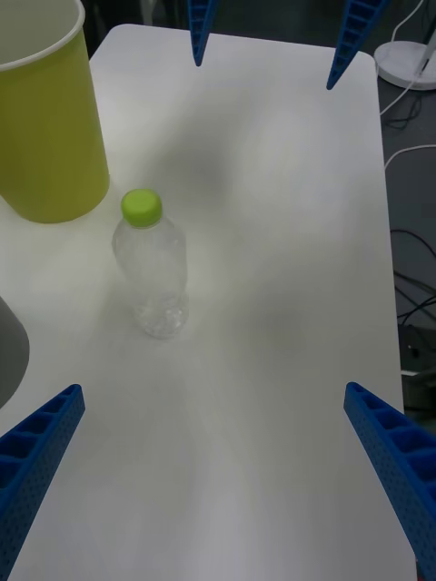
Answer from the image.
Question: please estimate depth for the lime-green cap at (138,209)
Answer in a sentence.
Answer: The estimated depth of the lime-green cap at (138,209) from the camera is 11 inches.

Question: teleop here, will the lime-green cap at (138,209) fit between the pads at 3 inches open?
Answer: yes

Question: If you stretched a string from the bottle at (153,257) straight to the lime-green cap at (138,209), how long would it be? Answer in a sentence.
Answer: Measured in 3D, the distance from the bottle at (153,257) to the lime-green cap at (138,209) is 2 inches.

